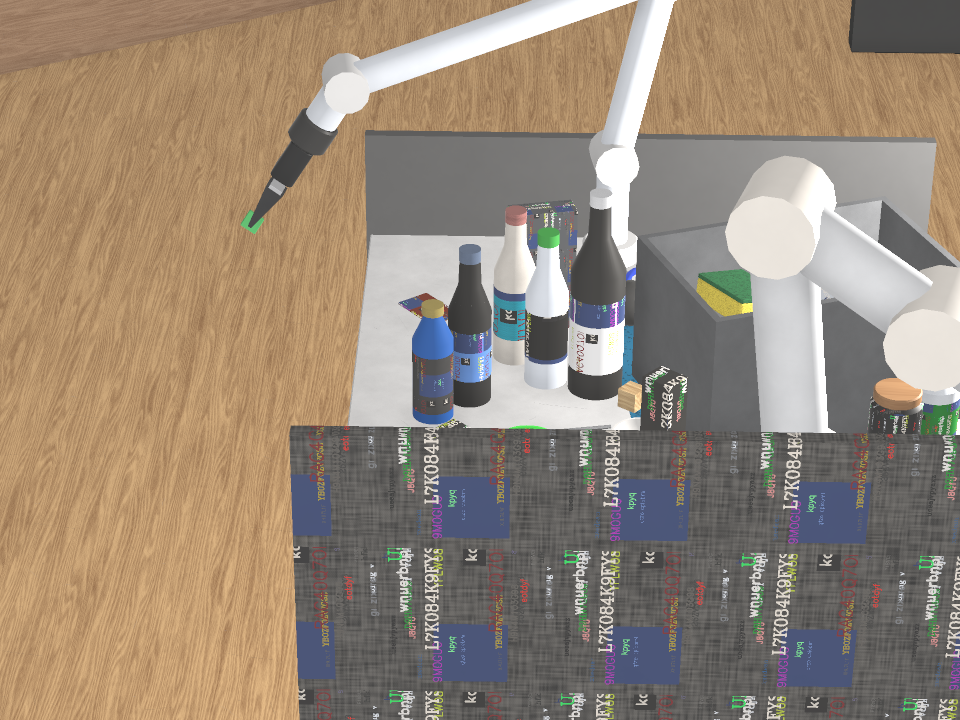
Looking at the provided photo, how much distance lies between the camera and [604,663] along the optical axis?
9.218ft

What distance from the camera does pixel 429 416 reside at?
346.5 centimetres

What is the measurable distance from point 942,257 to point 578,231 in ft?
2.471

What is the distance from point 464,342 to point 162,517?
1469 millimetres

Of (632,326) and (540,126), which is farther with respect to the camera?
(540,126)

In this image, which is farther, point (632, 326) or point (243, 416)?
point (243, 416)

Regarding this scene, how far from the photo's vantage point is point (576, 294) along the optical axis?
3.465 metres

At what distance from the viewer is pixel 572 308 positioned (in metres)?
3.484

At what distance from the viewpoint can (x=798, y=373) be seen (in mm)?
3065

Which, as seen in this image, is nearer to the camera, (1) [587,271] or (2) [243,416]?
(1) [587,271]

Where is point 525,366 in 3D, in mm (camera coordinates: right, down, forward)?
(64, 9, 3561)

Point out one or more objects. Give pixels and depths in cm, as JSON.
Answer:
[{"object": "block", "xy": [630, 396], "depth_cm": 349.2}]

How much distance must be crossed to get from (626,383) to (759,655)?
0.778m

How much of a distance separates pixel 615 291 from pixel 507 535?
0.793 m

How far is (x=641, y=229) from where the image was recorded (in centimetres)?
402.4

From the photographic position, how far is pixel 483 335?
136.29 inches

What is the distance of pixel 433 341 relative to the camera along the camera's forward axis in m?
3.411

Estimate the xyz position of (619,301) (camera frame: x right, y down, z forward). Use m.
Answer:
(0.190, -0.080, 3.467)
